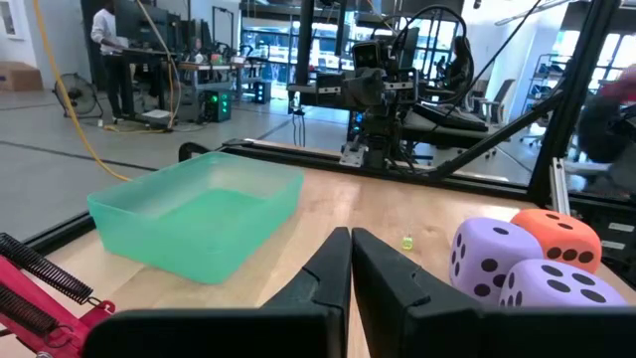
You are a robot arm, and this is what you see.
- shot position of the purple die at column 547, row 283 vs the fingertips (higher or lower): lower
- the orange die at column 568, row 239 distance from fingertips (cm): 37
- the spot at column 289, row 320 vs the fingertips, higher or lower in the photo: lower
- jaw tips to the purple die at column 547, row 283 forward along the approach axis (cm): 14
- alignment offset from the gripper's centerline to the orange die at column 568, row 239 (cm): right by 27 / down by 13
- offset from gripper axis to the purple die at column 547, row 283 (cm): right by 19 / down by 13
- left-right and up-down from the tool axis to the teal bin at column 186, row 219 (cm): left by 21 / down by 16
